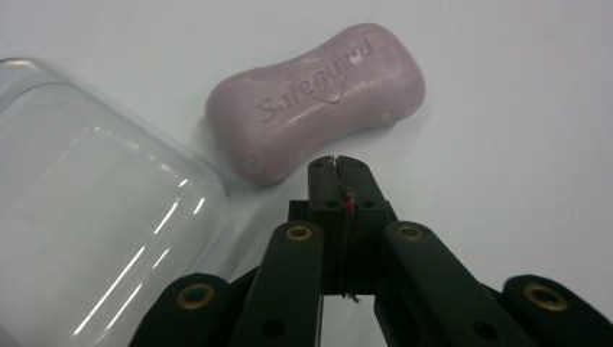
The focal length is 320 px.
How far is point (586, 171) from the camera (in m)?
0.146
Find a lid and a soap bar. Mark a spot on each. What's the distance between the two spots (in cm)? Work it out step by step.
Lid: pixel (93, 210), depth ~ 13.6 cm
Soap bar: pixel (315, 101), depth ~ 12.4 cm
Difference in the image plane ~ 10.7 cm
Depth difference = 13.6 - 12.4 = 1.2 cm
Distance = sqrt(difference in the image plane**2 + depth difference**2) = sqrt(10.7**2 + 1.2**2) = 10.8 cm
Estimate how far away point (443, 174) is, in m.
0.145
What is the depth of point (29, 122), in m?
0.150
